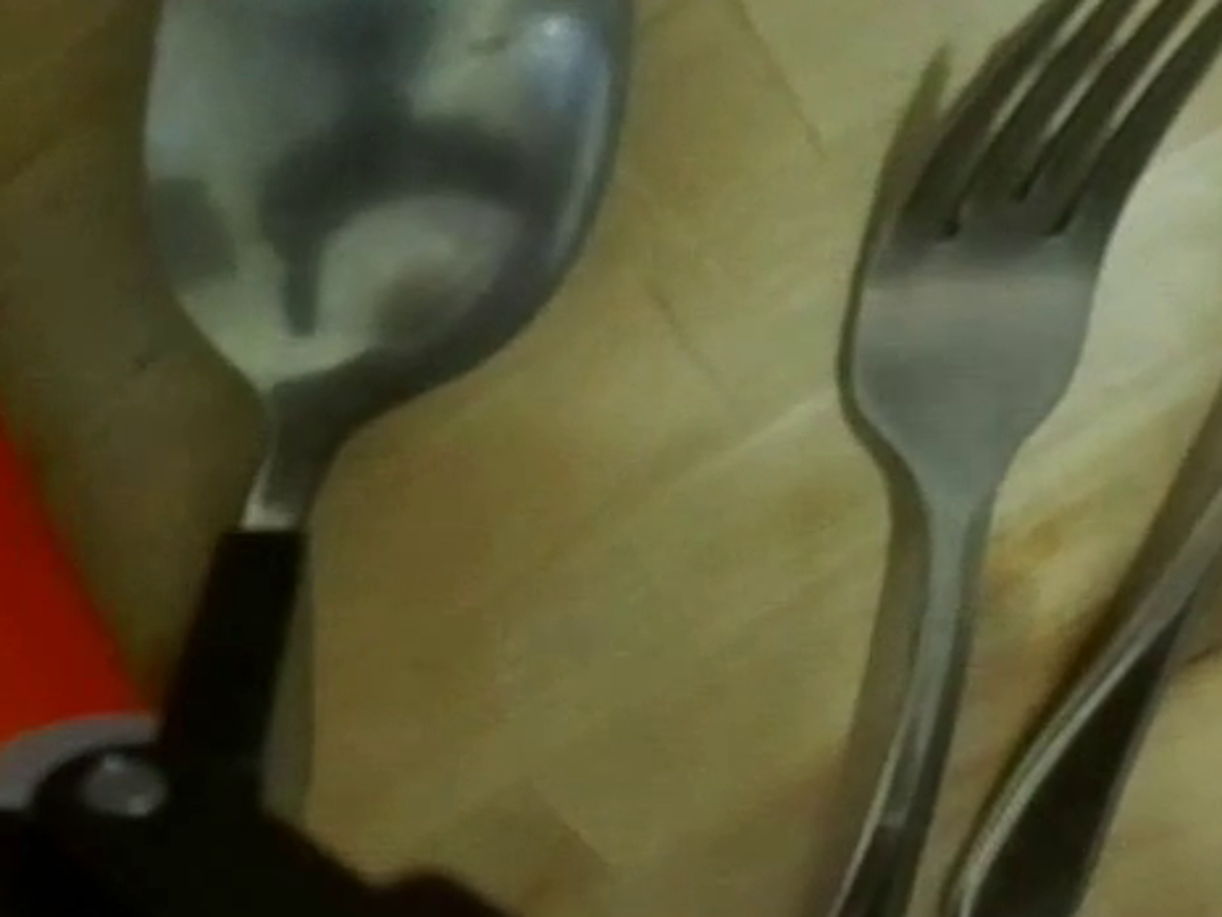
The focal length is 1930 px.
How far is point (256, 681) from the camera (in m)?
0.13
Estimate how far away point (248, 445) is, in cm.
18.6
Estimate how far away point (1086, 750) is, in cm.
23.6
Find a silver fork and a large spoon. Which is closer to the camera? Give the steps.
Silver fork: pixel (1007, 182), depth ≈ 19.1 cm
Large spoon: pixel (390, 77), depth ≈ 15.6 cm
Comparison: 15.6 < 19.1
Closer: large spoon
